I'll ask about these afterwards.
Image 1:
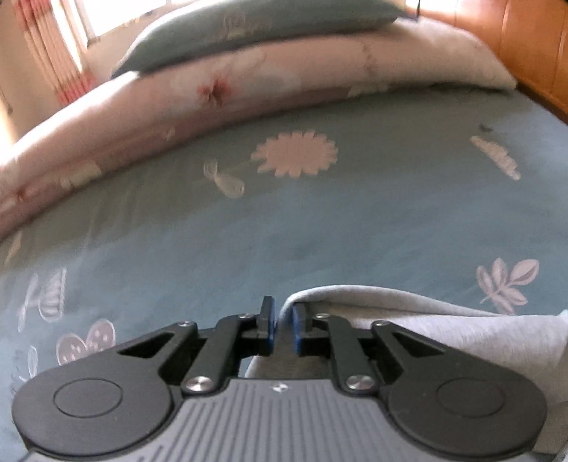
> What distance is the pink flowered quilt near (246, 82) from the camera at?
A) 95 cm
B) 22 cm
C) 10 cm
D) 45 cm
D)
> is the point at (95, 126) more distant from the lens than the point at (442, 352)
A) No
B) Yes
B)
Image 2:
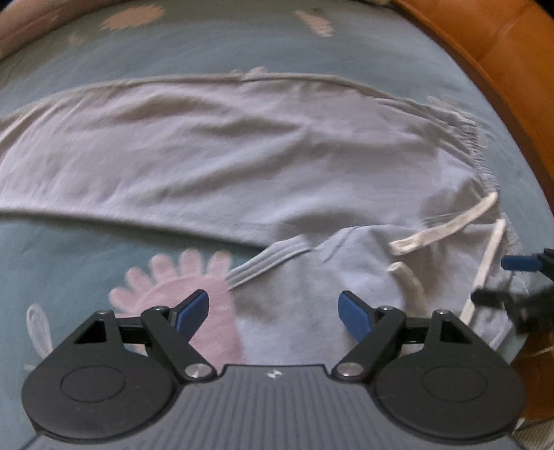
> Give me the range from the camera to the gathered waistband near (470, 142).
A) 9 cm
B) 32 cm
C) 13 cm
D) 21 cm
B)
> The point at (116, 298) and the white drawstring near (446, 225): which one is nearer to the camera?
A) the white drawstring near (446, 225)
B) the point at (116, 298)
B)
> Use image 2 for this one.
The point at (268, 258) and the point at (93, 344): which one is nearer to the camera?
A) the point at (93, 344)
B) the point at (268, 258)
A)
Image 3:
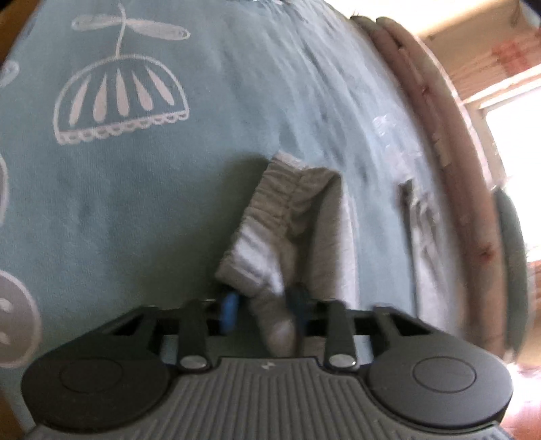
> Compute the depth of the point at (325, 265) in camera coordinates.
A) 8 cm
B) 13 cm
B)
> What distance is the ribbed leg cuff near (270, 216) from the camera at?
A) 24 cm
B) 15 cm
B)
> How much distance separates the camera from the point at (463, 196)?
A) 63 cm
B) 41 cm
A)
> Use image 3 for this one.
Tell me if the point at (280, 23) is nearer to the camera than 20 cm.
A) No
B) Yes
A)
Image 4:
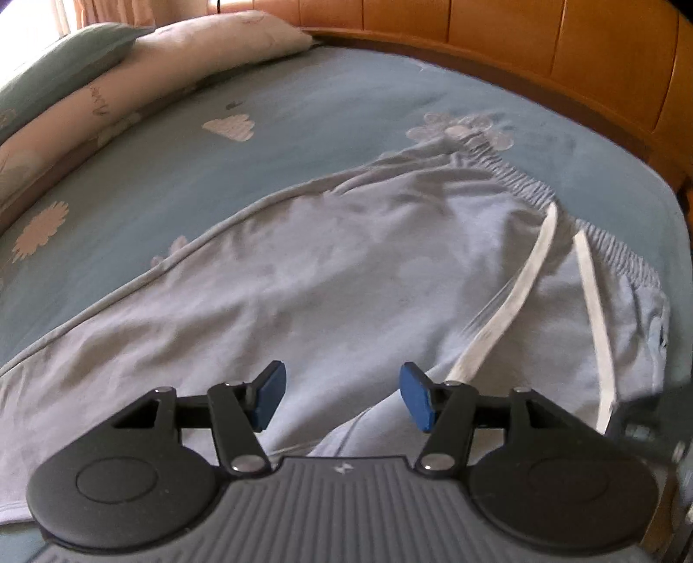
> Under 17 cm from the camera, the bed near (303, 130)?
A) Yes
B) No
B)
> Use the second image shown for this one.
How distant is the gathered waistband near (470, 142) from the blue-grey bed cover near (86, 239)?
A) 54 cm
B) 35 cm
A)
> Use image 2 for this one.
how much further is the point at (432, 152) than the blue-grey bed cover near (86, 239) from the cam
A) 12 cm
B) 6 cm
A)
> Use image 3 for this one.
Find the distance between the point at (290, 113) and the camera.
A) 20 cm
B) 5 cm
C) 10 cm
A)
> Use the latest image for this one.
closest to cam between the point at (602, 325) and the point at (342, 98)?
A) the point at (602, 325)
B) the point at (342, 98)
A)
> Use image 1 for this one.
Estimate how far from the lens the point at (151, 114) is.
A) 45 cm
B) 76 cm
A)
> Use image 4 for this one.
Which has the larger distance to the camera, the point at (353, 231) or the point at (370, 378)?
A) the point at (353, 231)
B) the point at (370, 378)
A)
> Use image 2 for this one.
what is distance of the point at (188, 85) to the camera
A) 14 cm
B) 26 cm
B)
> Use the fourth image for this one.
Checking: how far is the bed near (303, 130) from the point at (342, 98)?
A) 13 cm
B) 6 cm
A)
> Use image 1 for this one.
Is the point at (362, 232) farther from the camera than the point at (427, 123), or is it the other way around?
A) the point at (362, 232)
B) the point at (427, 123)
B)
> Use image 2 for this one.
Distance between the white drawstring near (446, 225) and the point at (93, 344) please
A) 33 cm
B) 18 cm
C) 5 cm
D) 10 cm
A)
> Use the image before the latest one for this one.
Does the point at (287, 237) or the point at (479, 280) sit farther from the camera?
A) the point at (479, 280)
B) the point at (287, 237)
A)
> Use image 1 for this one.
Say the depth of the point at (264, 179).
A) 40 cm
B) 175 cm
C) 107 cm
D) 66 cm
A)
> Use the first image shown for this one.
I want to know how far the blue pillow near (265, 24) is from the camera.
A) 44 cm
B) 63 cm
A)
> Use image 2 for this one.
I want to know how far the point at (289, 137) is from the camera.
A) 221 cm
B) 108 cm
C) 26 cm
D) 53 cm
C)
